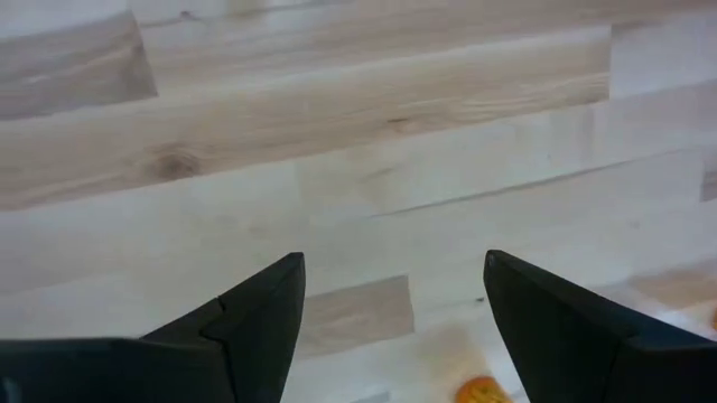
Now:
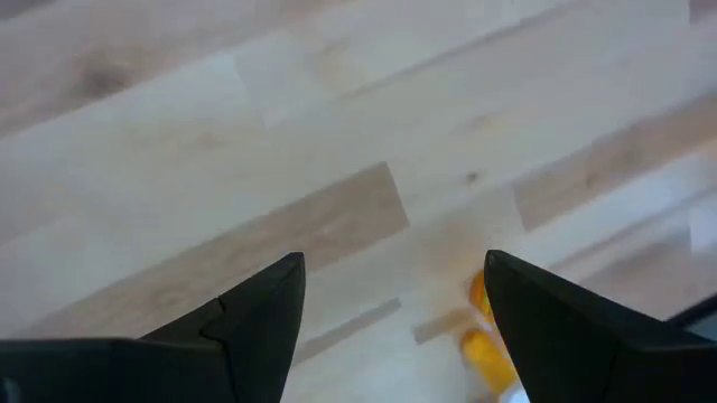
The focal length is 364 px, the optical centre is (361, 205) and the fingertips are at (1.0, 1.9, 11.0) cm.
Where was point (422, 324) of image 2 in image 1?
out of view
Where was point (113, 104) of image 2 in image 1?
[180, 186]
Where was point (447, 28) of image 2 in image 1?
[487, 173]
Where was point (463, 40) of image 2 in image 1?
[498, 185]
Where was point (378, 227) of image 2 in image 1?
[385, 329]
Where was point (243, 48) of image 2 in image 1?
[306, 160]
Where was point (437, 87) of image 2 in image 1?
[466, 221]
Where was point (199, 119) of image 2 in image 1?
[251, 212]
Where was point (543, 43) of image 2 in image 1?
[568, 198]
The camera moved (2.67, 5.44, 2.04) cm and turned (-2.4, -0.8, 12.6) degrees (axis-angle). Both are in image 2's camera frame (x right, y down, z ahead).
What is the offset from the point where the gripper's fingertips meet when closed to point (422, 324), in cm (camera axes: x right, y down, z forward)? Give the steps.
Match in image 1: out of view, so can't triangulate
Depth ~ 25.6 cm
Right of the camera = (x - centre x) * depth / focal length = (422 - 361) * 25.6 / 364 = 4.3 cm
Down from the camera = (y - centre y) * depth / focal length = (324 - 205) * 25.6 / 364 = 8.4 cm
Offset = (right, down, depth) - fingertips = (4.3, 8.4, 25.6) - (1.0, 1.9, 11.0) = (3.3, 6.5, 14.6) cm
Between the fingers? no
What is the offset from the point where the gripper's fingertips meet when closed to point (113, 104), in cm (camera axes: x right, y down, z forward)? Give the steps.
Match in image 1: (180, 186)
Lens distortion: small
Without the rotation = (180, 186) rotated by (2.4, 0.8, -12.6) degrees = (185, 210)
Shift in y = 210 - 104 = 106 px
Pixels from centre = 210 - 205 = 5 px
Depth = (focal length * move down - pixels from centre * move ahead) / shift = (364 * 5.44 - 5 * 2.04) / 106 = (1980.16 - 10.2) / 106 = 1969.96 / 106 = 18.6 cm
Right of the camera ~ -12.9 cm
Down from the camera ~ -5.2 cm
Offset = (right, down, depth) - fingertips = (-12.9, -5.2, 18.6) - (1.0, 1.9, 11.0) = (-13.9, -7.1, 7.6) cm
Between the fingers? no
